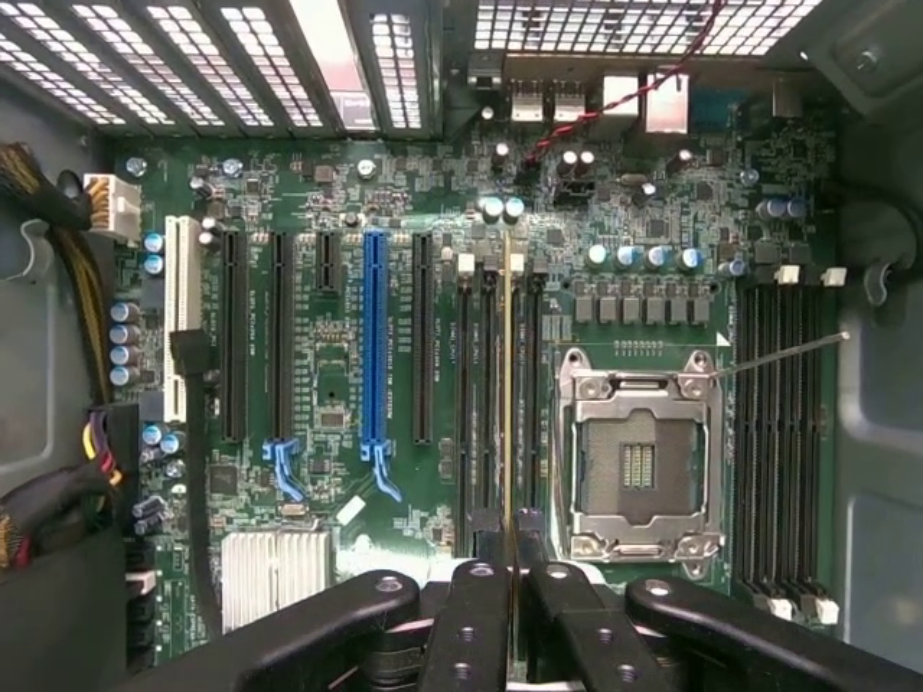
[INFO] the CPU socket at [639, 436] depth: 250 millimeters.
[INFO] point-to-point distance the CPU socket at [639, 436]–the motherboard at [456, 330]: 93 millimeters.
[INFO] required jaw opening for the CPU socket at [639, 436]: 76 millimeters.
